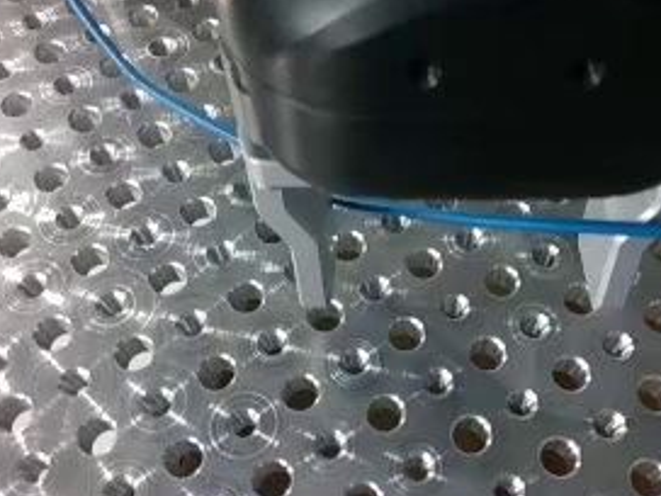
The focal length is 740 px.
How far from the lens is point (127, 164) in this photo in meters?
0.205

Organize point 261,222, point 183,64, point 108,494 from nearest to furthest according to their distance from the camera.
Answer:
1. point 108,494
2. point 261,222
3. point 183,64

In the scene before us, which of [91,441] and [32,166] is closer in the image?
[91,441]

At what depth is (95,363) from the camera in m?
0.178

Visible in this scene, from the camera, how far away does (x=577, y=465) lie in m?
0.159

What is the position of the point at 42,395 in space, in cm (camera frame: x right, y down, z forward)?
(-6.5, 3.3, 17.5)

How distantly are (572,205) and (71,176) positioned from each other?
13.3cm

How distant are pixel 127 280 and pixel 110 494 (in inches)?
2.01

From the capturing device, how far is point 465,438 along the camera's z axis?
6.54 inches

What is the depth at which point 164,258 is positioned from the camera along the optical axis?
0.191 m

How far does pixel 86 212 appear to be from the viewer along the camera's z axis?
199mm

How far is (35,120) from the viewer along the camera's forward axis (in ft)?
0.701

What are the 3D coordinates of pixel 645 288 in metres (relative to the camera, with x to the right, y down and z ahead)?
(0.079, 0.010, 0.179)

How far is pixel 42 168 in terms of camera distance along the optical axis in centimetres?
20.6

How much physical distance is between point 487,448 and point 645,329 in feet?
0.163

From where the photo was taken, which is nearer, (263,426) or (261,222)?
(263,426)

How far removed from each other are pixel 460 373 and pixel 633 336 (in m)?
0.043

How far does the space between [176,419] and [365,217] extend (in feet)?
0.222

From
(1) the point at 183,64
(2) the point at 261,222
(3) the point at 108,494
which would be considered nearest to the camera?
(3) the point at 108,494

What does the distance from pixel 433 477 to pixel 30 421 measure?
91 mm

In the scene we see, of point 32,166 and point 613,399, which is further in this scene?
point 32,166

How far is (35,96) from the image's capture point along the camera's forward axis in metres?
0.218

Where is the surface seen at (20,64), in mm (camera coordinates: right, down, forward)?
(-88, -53, 224)
